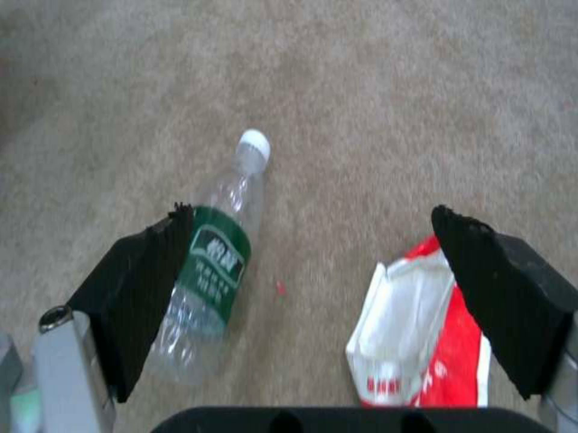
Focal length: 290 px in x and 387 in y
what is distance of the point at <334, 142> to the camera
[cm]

Approx. 32.8 cm

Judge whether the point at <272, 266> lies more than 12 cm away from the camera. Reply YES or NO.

YES

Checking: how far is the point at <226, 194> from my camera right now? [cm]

Approx. 22.7 cm

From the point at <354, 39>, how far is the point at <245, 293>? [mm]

Approx. 308 mm

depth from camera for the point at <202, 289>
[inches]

Approx. 7.5 in

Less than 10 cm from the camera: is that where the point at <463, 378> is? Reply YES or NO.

NO

